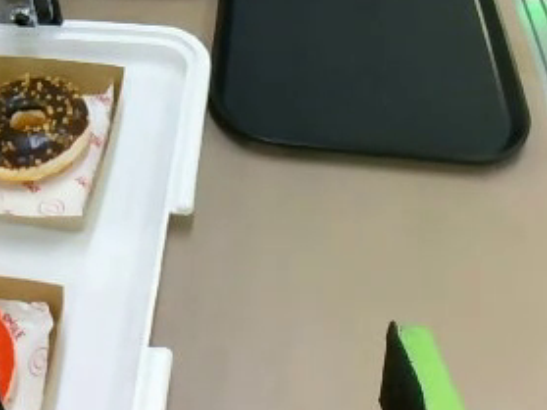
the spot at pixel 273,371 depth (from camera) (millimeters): 437
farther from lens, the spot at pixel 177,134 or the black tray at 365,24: black tray at 365,24
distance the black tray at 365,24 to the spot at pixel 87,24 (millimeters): 249
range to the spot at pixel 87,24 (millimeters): 564
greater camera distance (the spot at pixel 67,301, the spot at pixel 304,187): spot at pixel 304,187
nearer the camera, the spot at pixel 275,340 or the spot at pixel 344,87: spot at pixel 275,340
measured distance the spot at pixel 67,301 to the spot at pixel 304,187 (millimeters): 189
